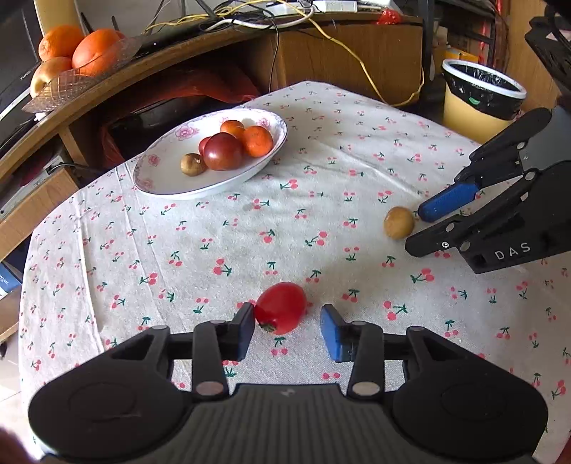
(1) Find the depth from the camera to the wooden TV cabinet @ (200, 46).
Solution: 31.6 cm
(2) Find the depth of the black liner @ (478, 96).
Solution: 44.4 cm
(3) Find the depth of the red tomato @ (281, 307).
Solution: 14.4 cm
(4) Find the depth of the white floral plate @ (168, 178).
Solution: 27.9 cm
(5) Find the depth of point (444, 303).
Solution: 15.9 cm
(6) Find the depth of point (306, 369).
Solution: 14.8 cm
